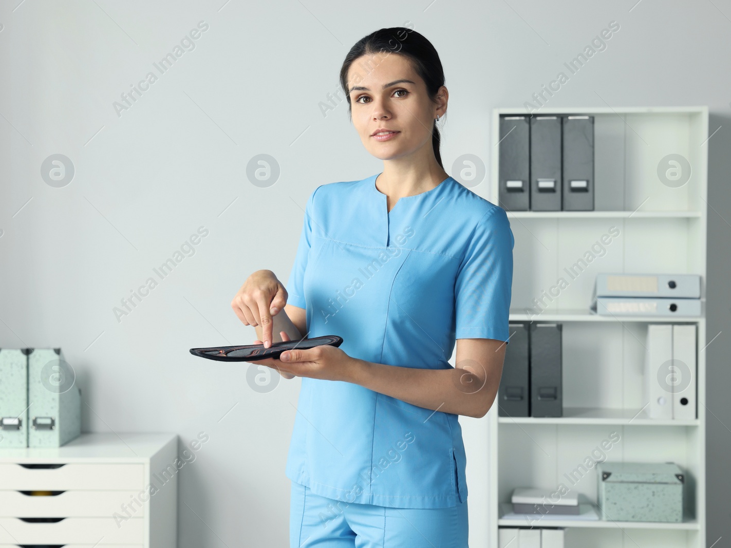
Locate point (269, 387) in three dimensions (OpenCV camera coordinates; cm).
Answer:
(-37, 44, 244)

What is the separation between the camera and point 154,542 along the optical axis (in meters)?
2.16

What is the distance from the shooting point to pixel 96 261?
244cm

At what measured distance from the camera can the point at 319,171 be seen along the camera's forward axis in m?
2.43

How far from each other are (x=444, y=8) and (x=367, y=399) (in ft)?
6.09

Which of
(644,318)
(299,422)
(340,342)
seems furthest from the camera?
(644,318)

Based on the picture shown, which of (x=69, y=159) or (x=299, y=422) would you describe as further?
(x=69, y=159)

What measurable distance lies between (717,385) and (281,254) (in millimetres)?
1727

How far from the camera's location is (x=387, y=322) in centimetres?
100

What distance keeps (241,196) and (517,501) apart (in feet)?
4.97

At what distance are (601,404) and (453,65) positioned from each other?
140cm

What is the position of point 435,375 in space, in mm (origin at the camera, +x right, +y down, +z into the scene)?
(106, 153, 958)

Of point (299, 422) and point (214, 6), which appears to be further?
point (214, 6)

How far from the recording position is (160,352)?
244 cm

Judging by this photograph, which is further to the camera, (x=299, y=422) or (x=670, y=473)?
(x=670, y=473)

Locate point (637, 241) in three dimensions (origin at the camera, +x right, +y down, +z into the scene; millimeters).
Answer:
(1020, -123, 2376)

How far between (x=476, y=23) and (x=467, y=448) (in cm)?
161

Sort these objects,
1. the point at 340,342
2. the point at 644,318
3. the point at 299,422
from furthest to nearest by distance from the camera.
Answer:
the point at 644,318, the point at 299,422, the point at 340,342

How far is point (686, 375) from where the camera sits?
220cm

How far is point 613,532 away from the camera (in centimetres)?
237

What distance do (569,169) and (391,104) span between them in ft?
4.58

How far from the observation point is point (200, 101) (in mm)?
2430

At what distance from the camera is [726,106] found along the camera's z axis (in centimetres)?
237
